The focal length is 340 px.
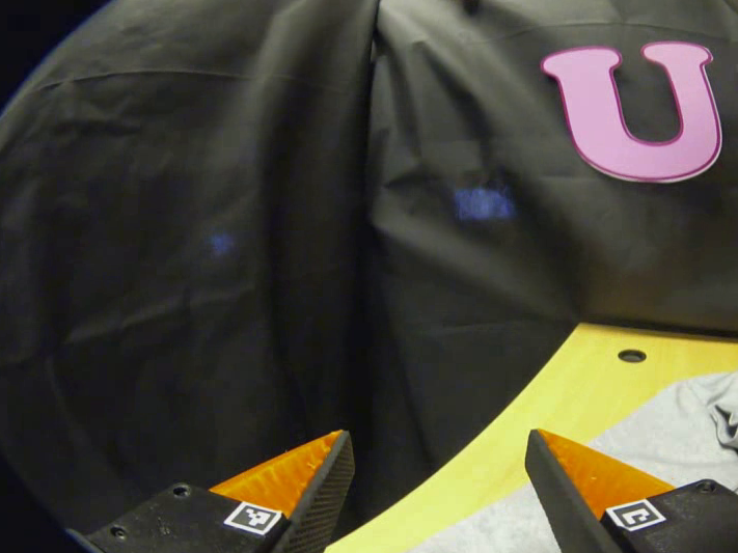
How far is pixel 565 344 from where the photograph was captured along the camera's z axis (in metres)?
0.542

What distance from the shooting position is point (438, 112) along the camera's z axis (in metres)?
0.592

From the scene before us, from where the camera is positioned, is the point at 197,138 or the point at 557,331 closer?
the point at 197,138

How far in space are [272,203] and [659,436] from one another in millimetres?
629

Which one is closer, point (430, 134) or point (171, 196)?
point (171, 196)

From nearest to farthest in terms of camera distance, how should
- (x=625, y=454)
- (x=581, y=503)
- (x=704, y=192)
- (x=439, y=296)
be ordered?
(x=581, y=503) → (x=625, y=454) → (x=704, y=192) → (x=439, y=296)

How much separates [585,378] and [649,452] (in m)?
0.205

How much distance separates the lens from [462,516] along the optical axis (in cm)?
22.6

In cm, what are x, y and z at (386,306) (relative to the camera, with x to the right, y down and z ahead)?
(3.7, 7.4, 71.8)

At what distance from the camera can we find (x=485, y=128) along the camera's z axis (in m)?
0.568

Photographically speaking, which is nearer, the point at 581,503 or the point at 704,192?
the point at 581,503

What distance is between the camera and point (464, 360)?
680 mm

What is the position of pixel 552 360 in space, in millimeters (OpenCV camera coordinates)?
(314, 167, 494)

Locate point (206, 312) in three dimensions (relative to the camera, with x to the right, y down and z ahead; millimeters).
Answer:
(-229, 53, 421)

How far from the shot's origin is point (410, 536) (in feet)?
0.699

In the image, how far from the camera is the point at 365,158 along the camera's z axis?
0.633 m

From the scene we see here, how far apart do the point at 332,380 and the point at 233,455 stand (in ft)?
0.815

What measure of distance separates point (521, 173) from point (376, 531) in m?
0.665

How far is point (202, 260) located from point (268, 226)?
0.113 metres

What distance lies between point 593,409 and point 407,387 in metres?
0.474

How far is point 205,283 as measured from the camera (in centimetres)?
41.8

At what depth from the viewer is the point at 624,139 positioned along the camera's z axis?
1.315 feet

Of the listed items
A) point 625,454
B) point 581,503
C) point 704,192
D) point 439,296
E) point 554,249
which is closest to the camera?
point 581,503
